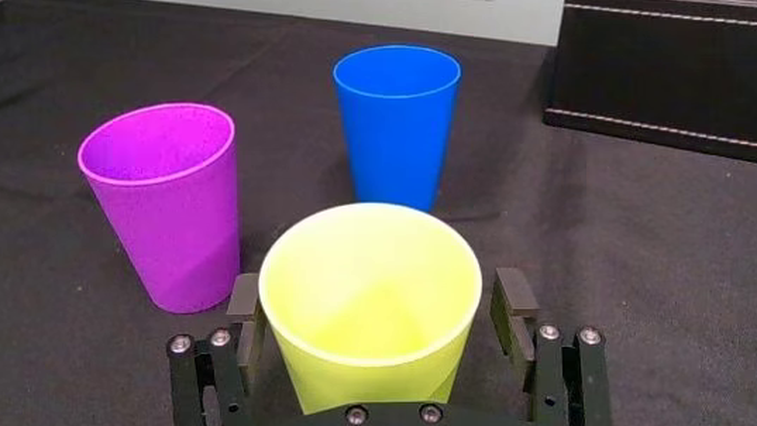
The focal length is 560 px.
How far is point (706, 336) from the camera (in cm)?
23.3
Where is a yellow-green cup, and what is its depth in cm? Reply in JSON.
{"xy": [371, 285], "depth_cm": 18.9}
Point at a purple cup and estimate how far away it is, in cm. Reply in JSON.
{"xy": [158, 165], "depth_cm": 26.2}
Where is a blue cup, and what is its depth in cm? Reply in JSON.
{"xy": [399, 165], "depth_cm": 27.6}
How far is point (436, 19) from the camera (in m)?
0.81
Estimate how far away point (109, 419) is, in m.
0.21
